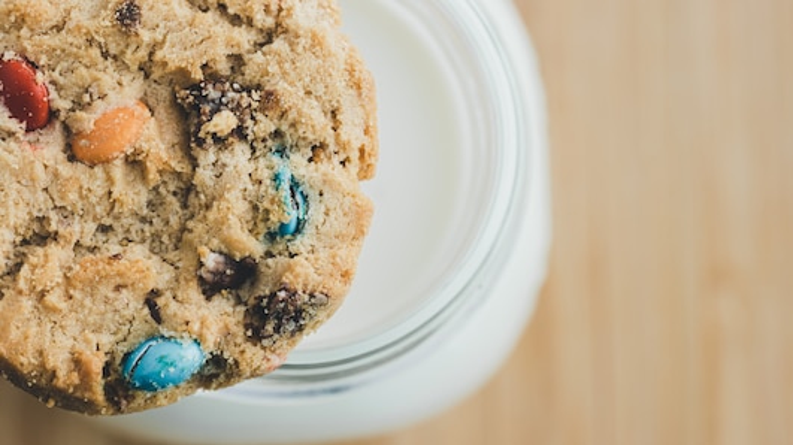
* **the blue candy at (163, 363) z-depth (centimeters):** 27
* **depth at the chocolate chip at (281, 314) (centimeters):** 28
* **the orange candy at (112, 135) distance from lens (centimeters):** 28
* **the point at (8, 165) depth (from camera) (centimeters):** 28
* **depth of the point at (182, 2) (centimeters):** 29
* **depth of the point at (70, 63) (centimeters):** 29
* **distance between the orange candy at (112, 135) and the blue candy at (163, 363) (centimeters):** 4
* **estimated depth of the point at (302, 405) (centimeters):** 35
